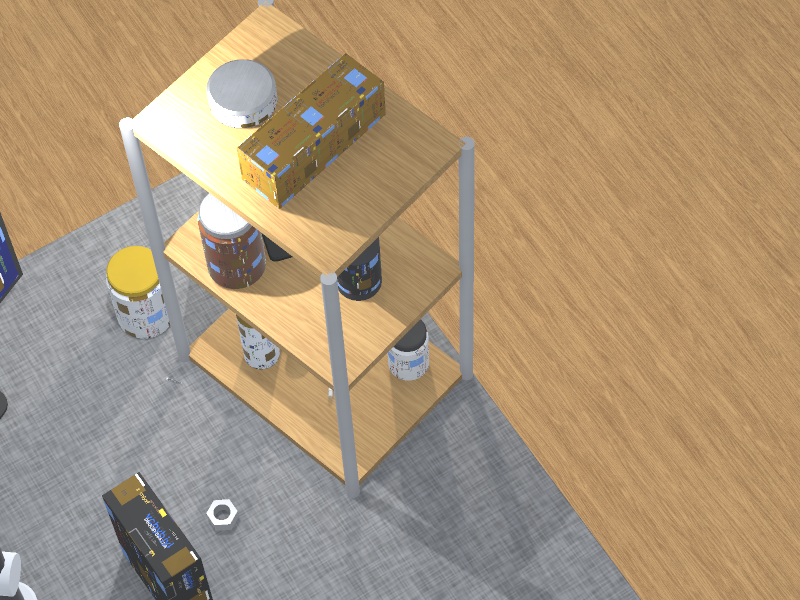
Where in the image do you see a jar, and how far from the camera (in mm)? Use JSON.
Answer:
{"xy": [136, 292], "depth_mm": 2990}

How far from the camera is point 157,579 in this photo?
273.2 cm

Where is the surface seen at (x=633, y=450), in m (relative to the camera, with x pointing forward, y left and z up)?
(3.978, -0.448, -0.289)

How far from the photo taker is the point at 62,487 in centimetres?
299.1

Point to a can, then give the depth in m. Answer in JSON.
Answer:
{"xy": [242, 93], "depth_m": 2.536}

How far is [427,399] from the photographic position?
3.03 metres

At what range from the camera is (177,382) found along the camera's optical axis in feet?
10.06

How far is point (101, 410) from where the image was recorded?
3051 millimetres

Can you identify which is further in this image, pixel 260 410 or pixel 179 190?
pixel 179 190

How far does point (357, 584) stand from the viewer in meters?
2.90

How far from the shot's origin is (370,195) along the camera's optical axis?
8.200 ft

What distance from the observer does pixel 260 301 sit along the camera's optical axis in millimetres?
2773

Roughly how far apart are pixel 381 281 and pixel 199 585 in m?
0.47

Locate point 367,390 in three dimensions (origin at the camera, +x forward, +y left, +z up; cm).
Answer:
(303.7, 4.8, -13.2)

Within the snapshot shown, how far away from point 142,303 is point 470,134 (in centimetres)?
147.6

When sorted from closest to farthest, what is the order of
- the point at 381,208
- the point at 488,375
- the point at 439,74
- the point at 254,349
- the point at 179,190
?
1. the point at 381,208
2. the point at 254,349
3. the point at 179,190
4. the point at 488,375
5. the point at 439,74

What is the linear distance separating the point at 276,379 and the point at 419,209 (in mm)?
1266

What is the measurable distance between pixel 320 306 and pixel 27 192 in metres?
1.69

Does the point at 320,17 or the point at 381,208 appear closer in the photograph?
the point at 381,208
